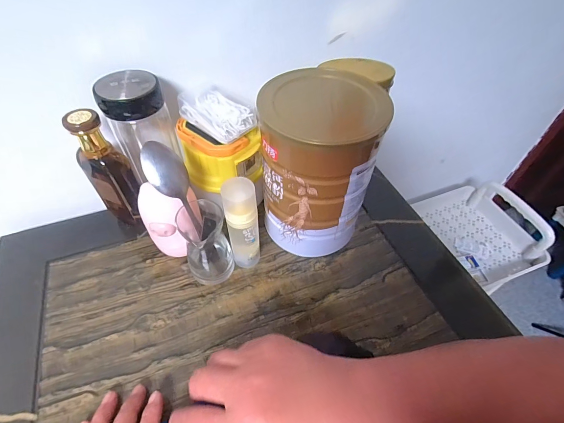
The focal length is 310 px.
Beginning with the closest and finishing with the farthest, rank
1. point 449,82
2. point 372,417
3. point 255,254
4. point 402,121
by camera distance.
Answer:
point 372,417 → point 255,254 → point 449,82 → point 402,121

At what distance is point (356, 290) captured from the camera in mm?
373

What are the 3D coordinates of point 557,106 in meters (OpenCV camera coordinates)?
(0.671, -0.256, 0.748)

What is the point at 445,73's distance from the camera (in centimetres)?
80.7

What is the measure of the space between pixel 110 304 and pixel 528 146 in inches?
41.42

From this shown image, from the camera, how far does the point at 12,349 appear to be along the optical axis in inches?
12.57

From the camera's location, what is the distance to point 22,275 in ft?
1.219

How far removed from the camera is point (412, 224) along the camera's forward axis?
435 mm

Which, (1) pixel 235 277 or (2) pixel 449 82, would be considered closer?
(1) pixel 235 277

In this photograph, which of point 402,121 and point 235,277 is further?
point 402,121

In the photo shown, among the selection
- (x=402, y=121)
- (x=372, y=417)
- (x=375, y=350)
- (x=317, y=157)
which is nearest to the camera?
(x=372, y=417)

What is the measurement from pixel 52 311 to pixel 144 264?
4.16 inches

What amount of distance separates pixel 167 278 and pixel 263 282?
119 millimetres

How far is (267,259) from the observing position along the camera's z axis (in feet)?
1.315

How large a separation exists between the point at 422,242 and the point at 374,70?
23.6 cm

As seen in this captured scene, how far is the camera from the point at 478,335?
0.339 metres

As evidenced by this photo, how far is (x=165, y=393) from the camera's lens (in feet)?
0.990

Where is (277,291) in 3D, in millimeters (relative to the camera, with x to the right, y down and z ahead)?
(-6, 97, 372)

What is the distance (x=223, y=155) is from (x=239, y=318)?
18.6 cm

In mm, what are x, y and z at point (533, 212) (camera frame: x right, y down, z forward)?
(542, 2, 662)

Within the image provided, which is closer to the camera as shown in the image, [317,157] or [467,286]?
[317,157]

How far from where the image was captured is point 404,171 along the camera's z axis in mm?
1044

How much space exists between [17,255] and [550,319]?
193.4 centimetres
